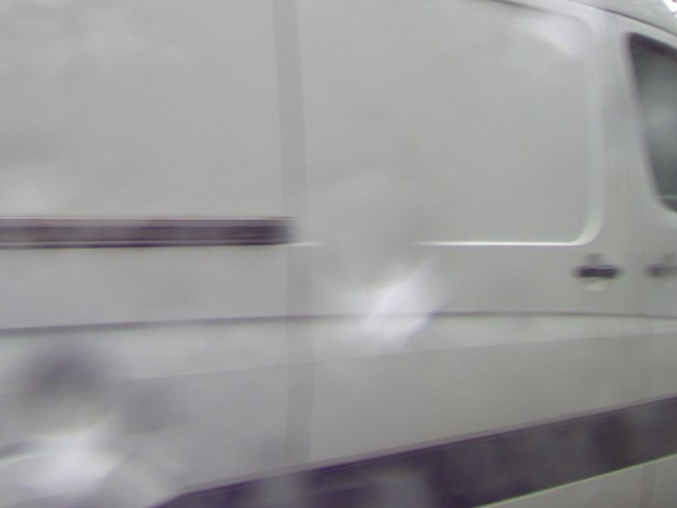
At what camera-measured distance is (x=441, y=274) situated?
2.71 meters

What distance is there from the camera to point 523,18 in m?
2.99

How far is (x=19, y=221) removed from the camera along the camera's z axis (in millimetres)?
1818

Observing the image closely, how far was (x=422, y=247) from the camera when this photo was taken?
8.68 ft

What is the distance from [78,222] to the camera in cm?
190

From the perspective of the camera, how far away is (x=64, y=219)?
1.84m

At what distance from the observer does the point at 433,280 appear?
2685mm

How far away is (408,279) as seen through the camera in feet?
8.61

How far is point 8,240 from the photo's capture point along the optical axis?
1821 mm
